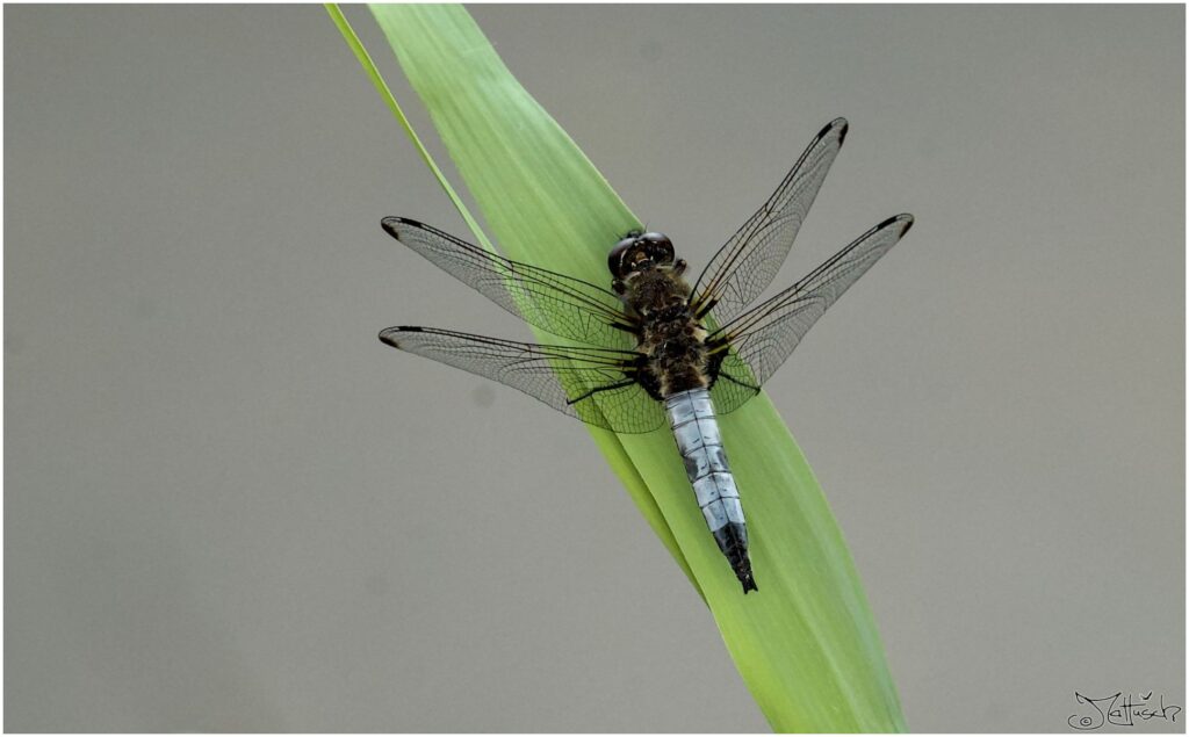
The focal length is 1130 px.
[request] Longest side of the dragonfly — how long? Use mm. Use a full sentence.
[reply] Tip to tip, the dragonfly measures about 63 millimetres.
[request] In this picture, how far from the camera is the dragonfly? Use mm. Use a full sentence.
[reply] The camera depth at the dragonfly is 132 millimetres.
